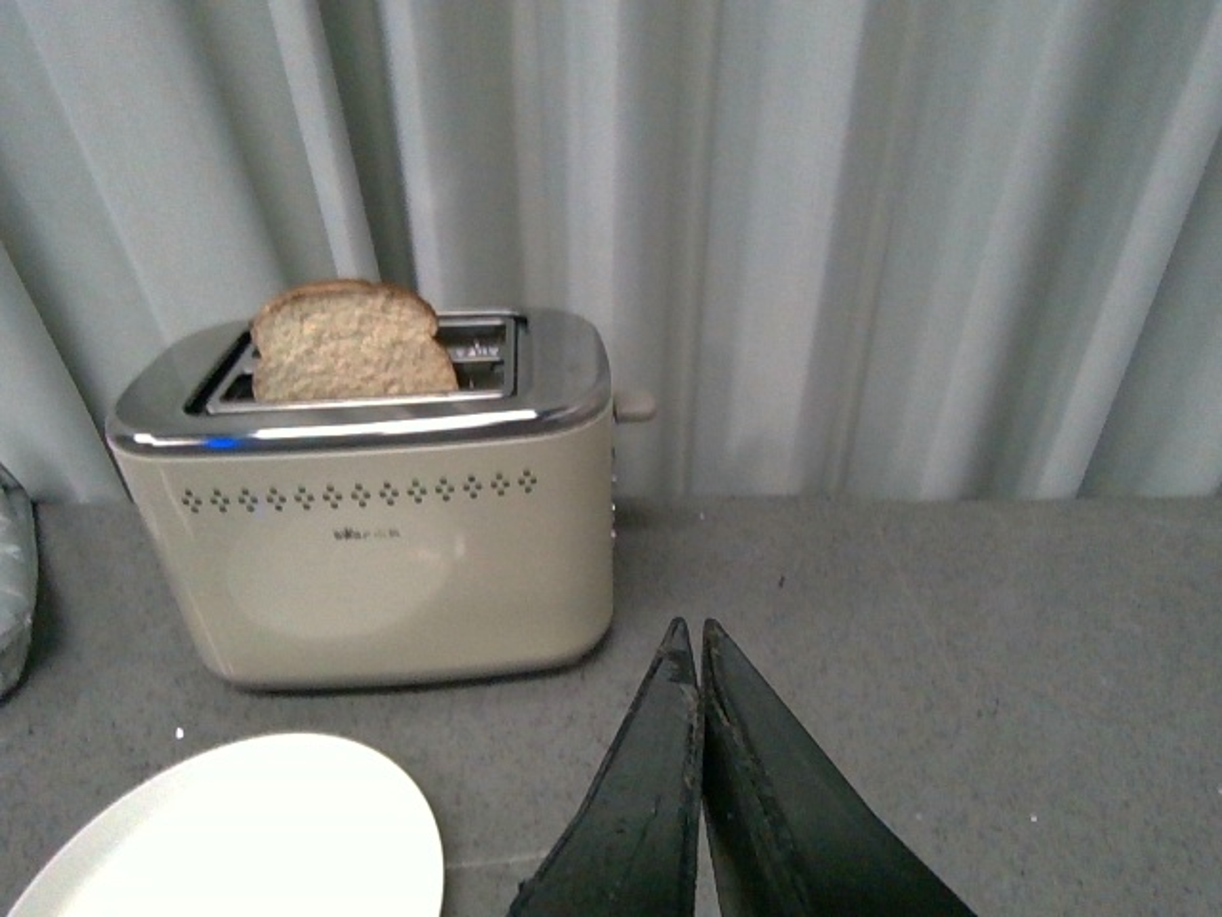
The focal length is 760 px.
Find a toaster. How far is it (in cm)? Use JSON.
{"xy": [371, 539], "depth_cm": 37.7}
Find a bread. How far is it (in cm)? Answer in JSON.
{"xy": [333, 339], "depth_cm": 38.1}
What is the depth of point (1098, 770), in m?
0.399
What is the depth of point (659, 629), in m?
0.491
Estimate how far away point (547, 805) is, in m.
0.385
